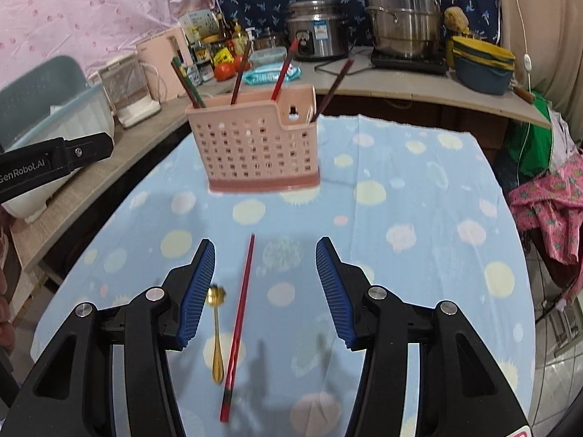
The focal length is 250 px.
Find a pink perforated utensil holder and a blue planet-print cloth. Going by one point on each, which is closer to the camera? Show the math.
Pink perforated utensil holder: at (258, 143), depth ≈ 35.5 cm
Blue planet-print cloth: at (409, 204), depth ≈ 32.2 cm
Compare the depths: 32.2 < 35.5
Closer: blue planet-print cloth
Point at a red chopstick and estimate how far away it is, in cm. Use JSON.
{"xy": [230, 375], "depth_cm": 19.6}
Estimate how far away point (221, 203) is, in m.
0.40
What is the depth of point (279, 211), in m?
0.36
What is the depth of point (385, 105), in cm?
69.6
